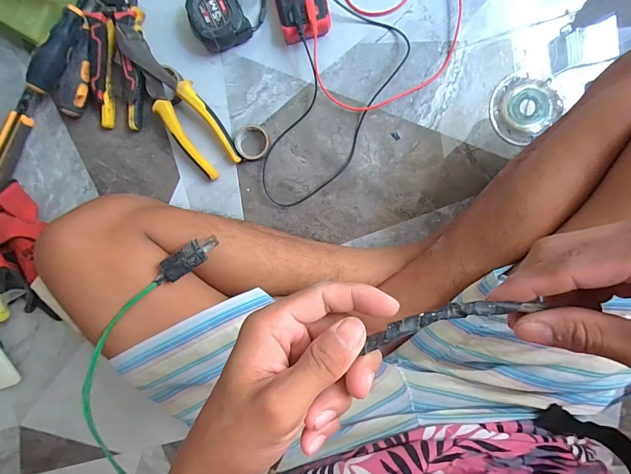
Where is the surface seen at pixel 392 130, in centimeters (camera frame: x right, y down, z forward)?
(10.0, -13.9, 43.8)

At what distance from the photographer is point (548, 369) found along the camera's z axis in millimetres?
297

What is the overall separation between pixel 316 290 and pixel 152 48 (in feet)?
1.365

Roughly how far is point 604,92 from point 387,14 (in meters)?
0.260

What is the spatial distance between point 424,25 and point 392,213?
0.239 metres

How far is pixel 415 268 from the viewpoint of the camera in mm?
386

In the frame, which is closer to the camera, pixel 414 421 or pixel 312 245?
pixel 414 421

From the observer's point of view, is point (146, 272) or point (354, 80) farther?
point (354, 80)

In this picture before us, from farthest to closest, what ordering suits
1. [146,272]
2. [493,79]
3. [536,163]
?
[493,79], [146,272], [536,163]

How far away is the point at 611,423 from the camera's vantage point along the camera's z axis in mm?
475

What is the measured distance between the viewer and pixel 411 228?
1.490 feet

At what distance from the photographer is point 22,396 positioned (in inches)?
19.50

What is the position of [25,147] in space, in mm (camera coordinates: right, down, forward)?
(-396, -122, 458)

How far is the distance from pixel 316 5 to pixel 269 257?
302mm

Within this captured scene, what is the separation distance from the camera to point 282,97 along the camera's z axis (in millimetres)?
440

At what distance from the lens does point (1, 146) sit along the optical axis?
1.463 ft

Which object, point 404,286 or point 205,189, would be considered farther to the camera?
point 205,189

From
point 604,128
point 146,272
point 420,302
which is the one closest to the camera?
point 604,128

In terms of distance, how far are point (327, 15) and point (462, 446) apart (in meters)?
0.471

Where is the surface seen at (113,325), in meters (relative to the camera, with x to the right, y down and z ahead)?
(-0.192, 0.084, 0.320)

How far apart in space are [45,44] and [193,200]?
0.250 m

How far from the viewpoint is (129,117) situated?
1.420 feet

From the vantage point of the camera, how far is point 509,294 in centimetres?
17.9
